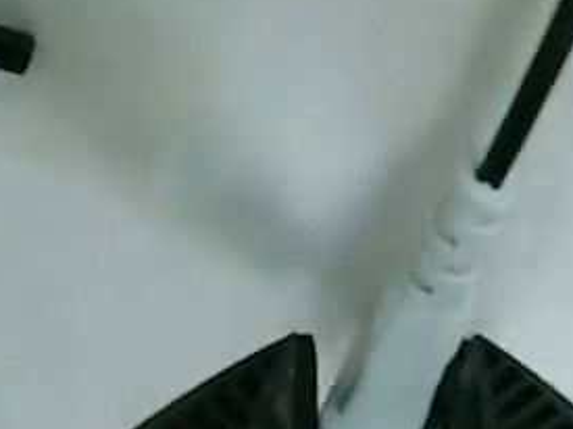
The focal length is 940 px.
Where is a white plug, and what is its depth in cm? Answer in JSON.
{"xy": [376, 413], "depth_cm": 12.5}
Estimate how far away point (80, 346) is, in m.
0.155
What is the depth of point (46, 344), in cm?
15.6
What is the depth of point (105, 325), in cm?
15.0
